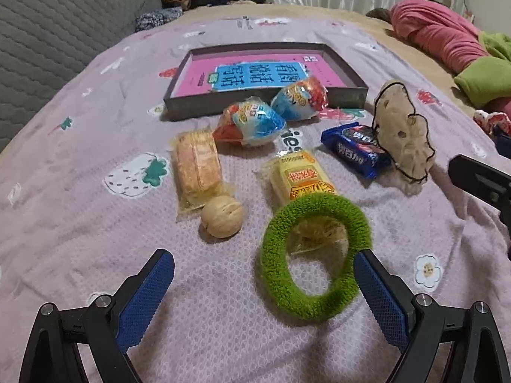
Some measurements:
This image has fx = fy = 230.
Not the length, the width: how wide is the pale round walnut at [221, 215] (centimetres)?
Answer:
3.3 centimetres
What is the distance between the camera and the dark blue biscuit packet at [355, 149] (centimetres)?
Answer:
21.3 centimetres
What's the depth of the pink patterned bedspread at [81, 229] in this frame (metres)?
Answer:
0.173 metres
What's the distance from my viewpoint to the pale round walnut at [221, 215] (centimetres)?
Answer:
17.4 centimetres
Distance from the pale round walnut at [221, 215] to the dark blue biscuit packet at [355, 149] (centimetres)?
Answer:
14.1 centimetres
